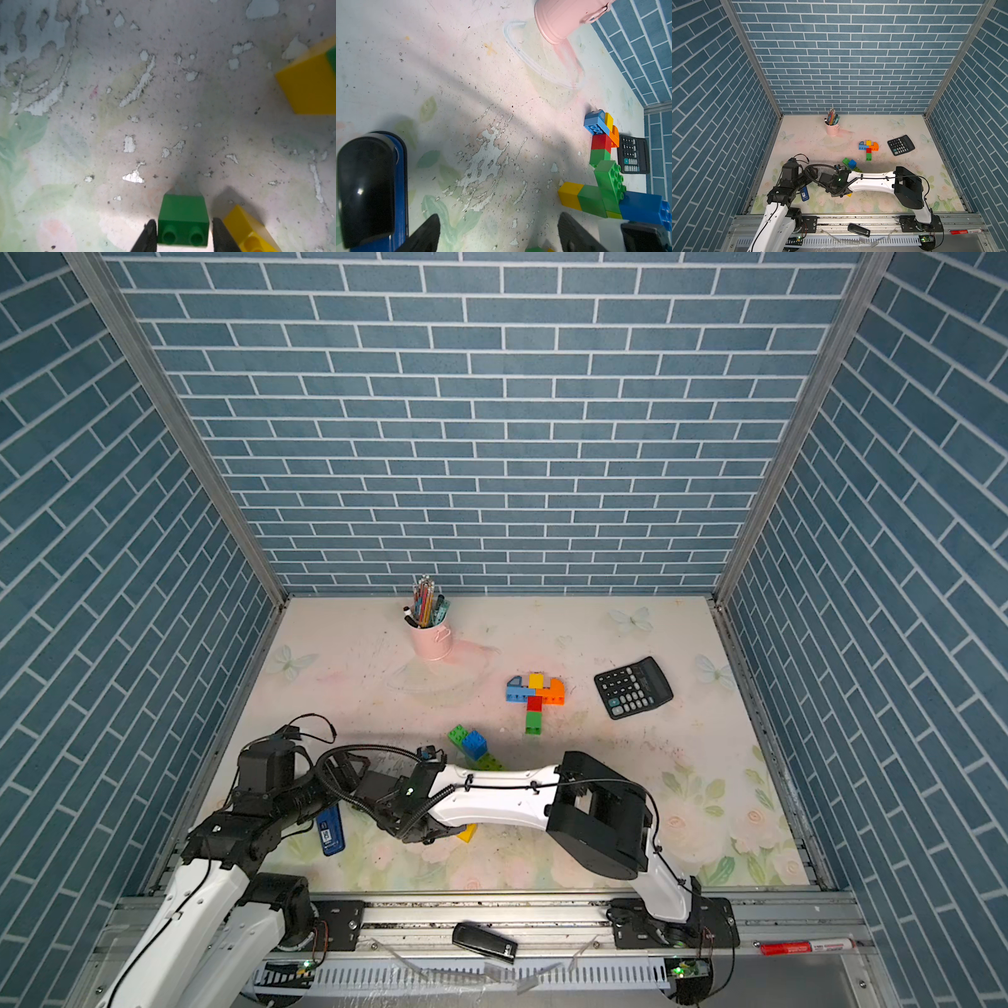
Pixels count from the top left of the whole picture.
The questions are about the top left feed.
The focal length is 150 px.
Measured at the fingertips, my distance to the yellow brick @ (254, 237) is 4.5 cm.
